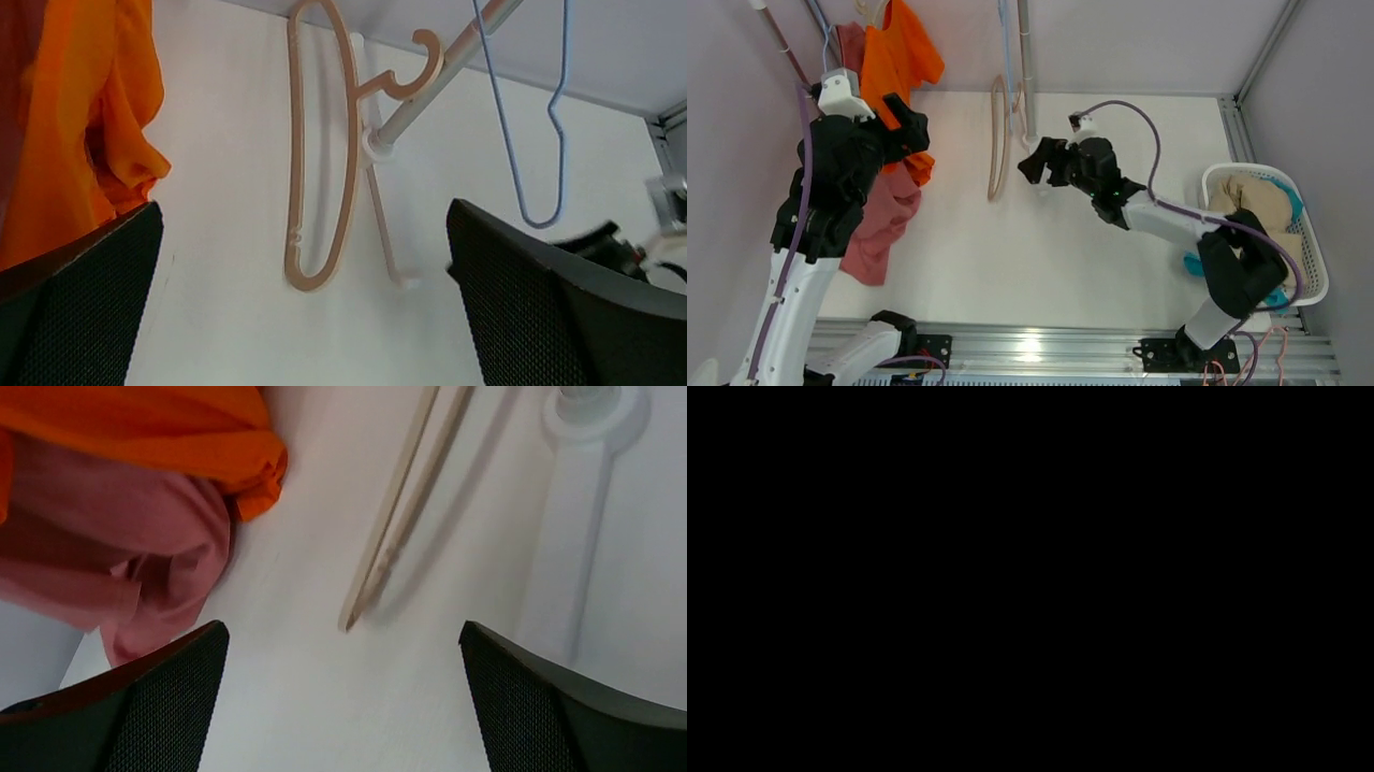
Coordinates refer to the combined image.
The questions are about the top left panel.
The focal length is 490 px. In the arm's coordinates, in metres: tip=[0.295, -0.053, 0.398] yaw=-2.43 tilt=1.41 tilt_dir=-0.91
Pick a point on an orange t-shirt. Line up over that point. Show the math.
Orange t-shirt: pixel (110, 36)
Spot straight below the gripper: (187, 364)
Offset right in the picture ≈ -0.075 m
Offset up in the picture ≈ 0.099 m
Picture right, in the arm's axes = (cos(yaw), sin(yaw)) = (cos(-2.43), sin(-2.43)) = (-0.757, -0.653)
Picture up, in the arm's axes = (-sin(yaw), cos(yaw)) = (0.653, -0.757)
Move = offset right · picture right + offset up · picture up = -0.075 · (-0.757, -0.653) + 0.099 · (0.653, -0.757) = (0.121, -0.026) m
New position = tip + move = (0.295, -0.053) + (0.121, -0.026) = (0.416, -0.079) m
Length of the move = √(0.121² + (-0.026)²) = 0.124 m
Lined up before the move (within 0.02 m)? 0.124 ≥ 0.02, so no
